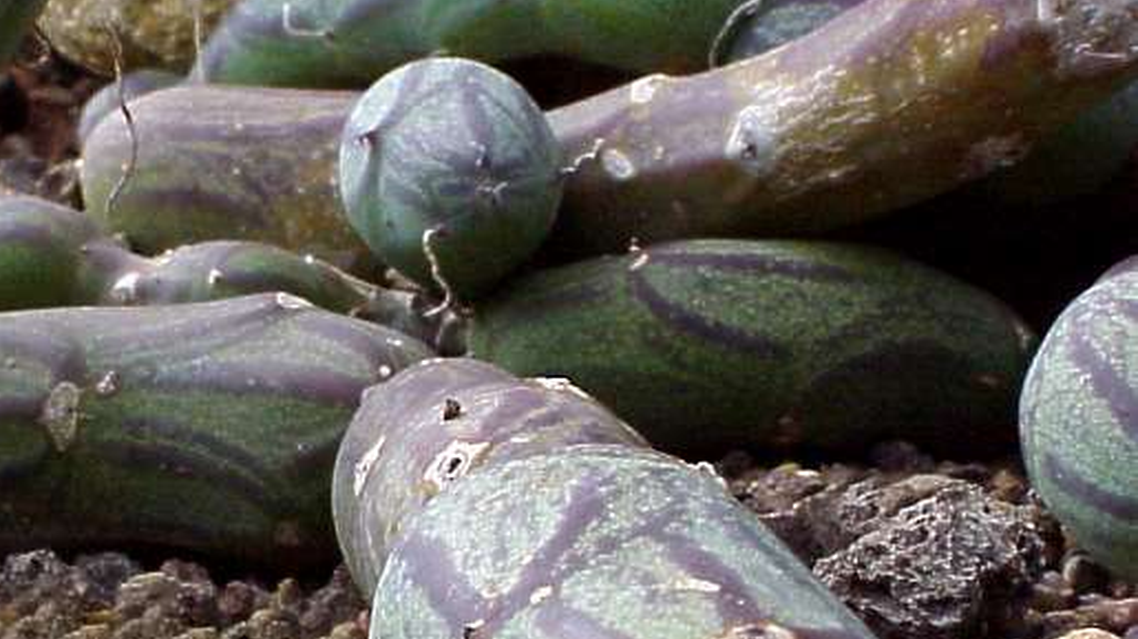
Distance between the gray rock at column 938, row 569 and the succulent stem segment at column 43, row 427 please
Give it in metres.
0.081 m

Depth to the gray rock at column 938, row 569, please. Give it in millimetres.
234 mm

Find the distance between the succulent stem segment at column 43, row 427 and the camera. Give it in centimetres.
27.4 cm

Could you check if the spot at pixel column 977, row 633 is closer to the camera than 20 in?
Yes

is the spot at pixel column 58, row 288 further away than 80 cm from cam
No

